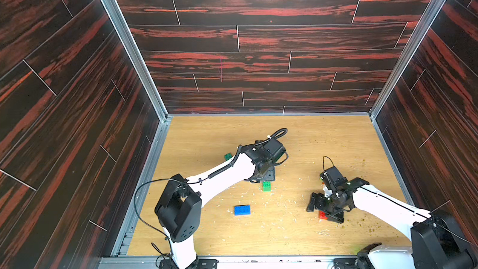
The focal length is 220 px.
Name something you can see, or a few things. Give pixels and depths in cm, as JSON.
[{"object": "blue 2x4 lego brick", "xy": [243, 210], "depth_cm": 86.9}]
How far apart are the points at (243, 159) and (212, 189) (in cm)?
12.4
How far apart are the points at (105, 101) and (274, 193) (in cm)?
73.9
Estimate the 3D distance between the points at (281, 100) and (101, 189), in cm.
87.6
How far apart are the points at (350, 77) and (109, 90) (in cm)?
104.3
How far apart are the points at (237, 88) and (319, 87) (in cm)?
41.0
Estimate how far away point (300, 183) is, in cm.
96.6
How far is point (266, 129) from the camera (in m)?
1.16
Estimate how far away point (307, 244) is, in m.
0.81
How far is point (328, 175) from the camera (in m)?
0.72
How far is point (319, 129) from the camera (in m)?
1.16
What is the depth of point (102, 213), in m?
0.79
